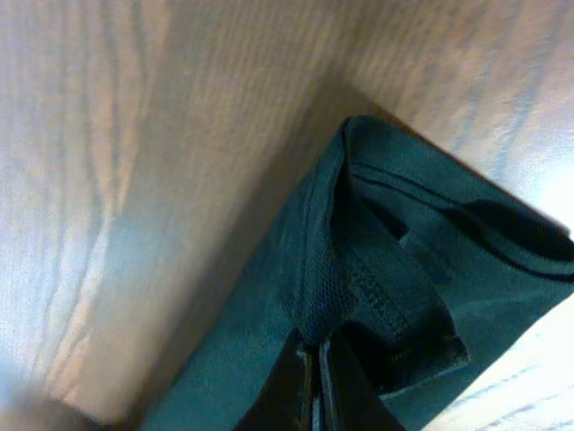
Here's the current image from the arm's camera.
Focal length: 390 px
How far is it from pixel (55, 376) over to pixel (451, 104) in centimetres? -> 47.2 cm
I'd like the distance from the camera to pixel (98, 107). Answer in centimetres. -> 24.4 cm
Along the viewing direction, how far away is pixel (55, 376) in centimetres? -> 43.0 cm
How far from the camera would you say pixel (499, 128) is in centimetres? -> 14.7 cm
